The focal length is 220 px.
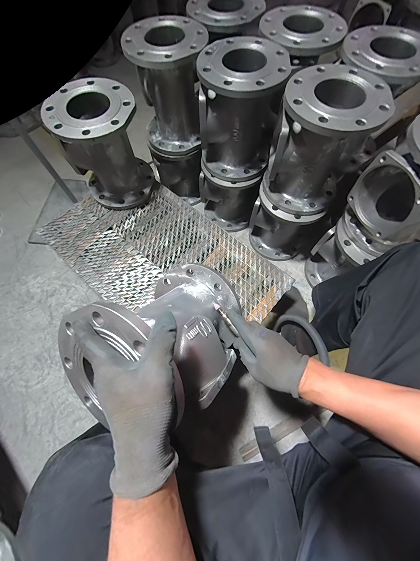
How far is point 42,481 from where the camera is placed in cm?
24.2

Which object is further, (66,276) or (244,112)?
(66,276)

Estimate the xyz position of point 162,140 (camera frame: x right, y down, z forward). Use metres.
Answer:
(-0.159, -0.470, 0.752)

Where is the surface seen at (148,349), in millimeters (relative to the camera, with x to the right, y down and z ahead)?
(-64, 72, 234)

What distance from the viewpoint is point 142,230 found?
2.307 feet

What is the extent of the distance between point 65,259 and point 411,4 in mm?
1607

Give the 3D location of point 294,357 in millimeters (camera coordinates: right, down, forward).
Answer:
(139, 126, 367)

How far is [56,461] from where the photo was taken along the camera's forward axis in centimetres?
25.8

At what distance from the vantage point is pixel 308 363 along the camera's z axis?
369 mm

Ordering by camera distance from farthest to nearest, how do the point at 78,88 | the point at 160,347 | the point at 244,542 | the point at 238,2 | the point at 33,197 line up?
the point at 33,197 > the point at 238,2 > the point at 78,88 > the point at 244,542 > the point at 160,347

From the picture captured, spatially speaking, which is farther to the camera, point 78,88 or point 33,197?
point 33,197

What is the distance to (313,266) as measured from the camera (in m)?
0.844

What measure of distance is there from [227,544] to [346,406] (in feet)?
0.729

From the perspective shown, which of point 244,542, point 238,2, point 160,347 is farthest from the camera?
point 238,2

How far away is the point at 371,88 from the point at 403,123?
2.858 ft

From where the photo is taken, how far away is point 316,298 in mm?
649

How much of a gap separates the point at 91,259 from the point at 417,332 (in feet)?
2.515

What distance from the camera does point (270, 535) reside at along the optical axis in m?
0.287

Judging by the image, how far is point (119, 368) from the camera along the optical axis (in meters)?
0.229

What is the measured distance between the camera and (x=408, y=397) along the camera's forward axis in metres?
0.292

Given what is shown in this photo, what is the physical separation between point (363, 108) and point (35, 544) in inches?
30.84

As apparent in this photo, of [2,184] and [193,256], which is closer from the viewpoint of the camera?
[193,256]

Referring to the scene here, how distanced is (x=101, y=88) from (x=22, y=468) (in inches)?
40.92
